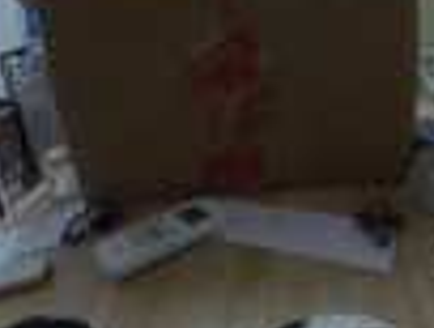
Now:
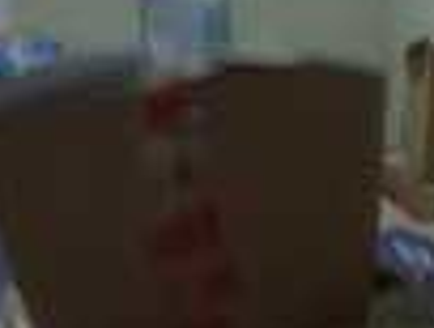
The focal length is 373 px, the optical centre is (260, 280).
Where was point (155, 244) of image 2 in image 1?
[196, 69]
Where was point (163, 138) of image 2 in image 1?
out of view
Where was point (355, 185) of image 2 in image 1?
[391, 33]
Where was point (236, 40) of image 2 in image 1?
out of view
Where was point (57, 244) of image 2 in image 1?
[103, 72]
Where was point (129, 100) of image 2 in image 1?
out of view
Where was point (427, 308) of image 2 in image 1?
out of view
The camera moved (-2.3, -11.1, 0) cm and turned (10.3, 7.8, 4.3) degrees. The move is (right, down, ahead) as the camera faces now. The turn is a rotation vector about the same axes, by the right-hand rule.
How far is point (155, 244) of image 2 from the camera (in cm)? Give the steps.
Same point in image 1: (196, 69)
Lens distortion: too large to triangulate
Estimated depth ≈ 35.3 cm
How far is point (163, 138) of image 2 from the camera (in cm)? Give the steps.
Same point in image 1: out of view, so can't triangulate
Estimated depth ≈ 30.6 cm
